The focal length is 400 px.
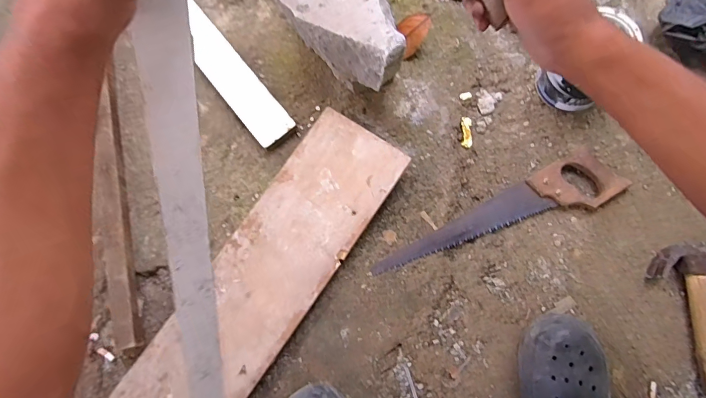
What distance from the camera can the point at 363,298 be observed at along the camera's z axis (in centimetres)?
62.6

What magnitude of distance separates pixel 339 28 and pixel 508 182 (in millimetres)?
362

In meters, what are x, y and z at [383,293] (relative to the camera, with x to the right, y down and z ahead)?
(0.049, 0.149, 0.626)

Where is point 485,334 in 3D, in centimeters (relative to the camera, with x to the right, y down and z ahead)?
(20.8, 21.1, 60.7)

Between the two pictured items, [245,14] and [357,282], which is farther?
[245,14]

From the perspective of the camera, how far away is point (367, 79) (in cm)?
59.3

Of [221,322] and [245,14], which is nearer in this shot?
[221,322]

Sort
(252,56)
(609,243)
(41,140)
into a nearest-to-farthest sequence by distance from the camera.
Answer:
1. (41,140)
2. (609,243)
3. (252,56)

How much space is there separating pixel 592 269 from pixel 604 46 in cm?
45.5

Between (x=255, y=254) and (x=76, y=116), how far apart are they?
0.447 meters

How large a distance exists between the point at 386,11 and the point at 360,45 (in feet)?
0.235

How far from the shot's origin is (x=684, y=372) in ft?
1.853

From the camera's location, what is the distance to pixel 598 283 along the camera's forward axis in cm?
60.1

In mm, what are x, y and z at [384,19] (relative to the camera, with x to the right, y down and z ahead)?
(45, -251, 552)

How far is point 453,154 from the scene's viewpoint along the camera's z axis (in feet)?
2.188

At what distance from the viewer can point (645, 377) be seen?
0.570 m

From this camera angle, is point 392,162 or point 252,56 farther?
point 252,56

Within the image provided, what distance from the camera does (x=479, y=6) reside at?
0.321 m

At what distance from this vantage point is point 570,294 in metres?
0.602

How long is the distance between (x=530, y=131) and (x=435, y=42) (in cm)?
23.5

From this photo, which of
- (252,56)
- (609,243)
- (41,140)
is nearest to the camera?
(41,140)

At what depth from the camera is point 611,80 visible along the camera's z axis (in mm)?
272

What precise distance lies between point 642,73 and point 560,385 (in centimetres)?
43.2
